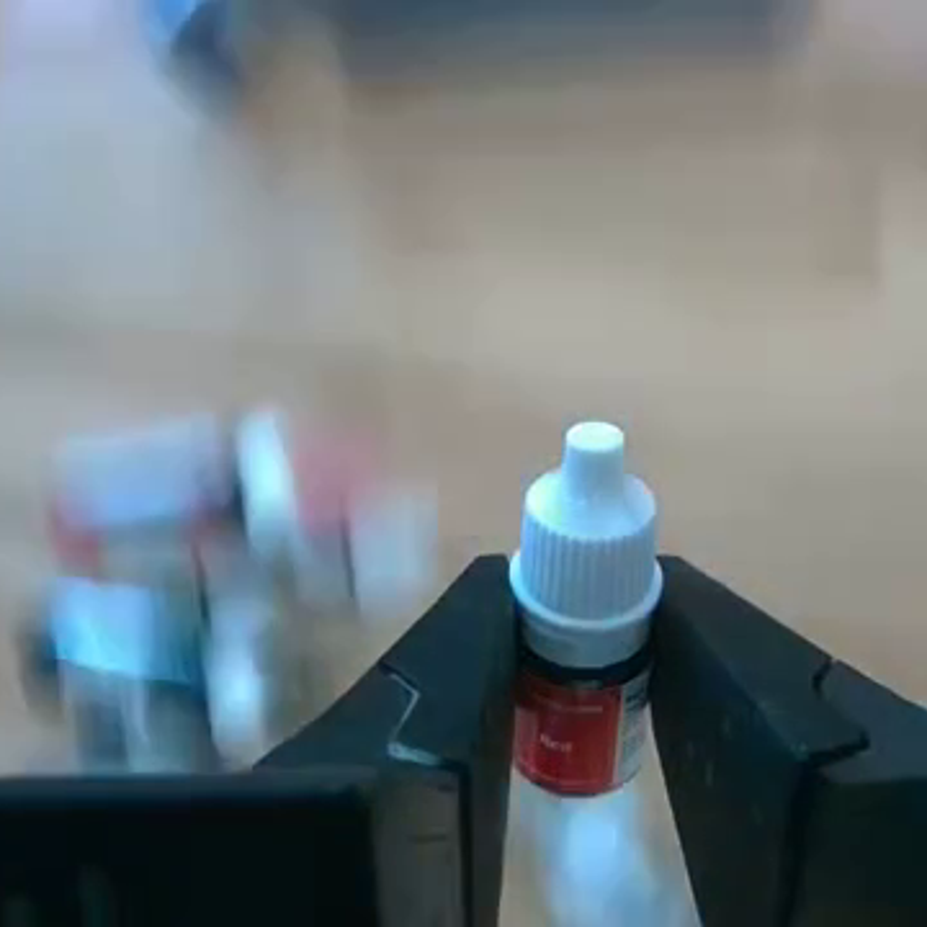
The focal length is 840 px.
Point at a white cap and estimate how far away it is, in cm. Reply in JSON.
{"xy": [585, 575], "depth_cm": 8.9}
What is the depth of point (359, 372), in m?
0.291
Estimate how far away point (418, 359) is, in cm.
28.2
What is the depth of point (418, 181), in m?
0.297
